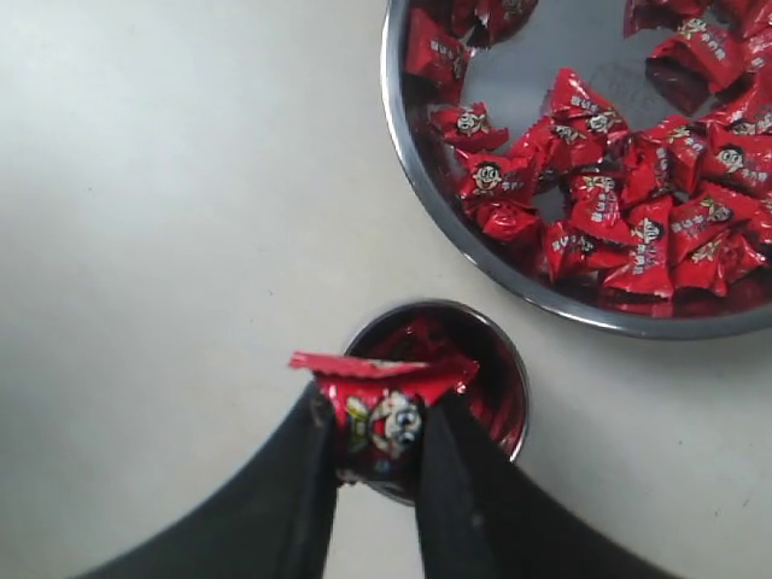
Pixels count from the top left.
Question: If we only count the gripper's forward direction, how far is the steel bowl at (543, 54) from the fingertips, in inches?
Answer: Approximately 8.2 in.

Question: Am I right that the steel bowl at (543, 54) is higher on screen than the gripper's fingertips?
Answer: Yes.

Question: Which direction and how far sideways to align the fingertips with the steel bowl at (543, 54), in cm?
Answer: 8.1 cm to the right.

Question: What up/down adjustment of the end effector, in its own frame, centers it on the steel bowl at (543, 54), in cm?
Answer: 6.6 cm up.

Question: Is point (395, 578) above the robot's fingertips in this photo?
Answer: No.

